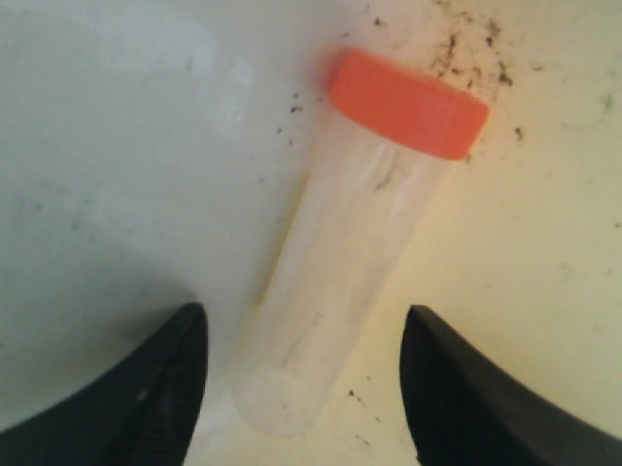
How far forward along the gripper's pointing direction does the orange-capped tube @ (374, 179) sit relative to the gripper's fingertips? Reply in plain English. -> The orange-capped tube @ (374, 179) lies ahead of the gripper tips, along the gripper axis, by 0.8 in.
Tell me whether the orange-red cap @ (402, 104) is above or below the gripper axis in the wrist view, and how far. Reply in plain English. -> In the wrist view, the vertical jog that puts the tool tip in line with the orange-red cap @ (402, 104) is 2.3 in up.
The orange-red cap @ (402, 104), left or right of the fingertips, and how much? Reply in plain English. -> The side offset from the fingertips to the orange-red cap @ (402, 104) works out to 0.8 in to the right.
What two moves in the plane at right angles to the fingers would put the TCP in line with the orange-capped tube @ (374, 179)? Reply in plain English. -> The gripper is lined up with the orange-capped tube @ (374, 179) once it moves 0.7 in to the right and 1.4 in up.
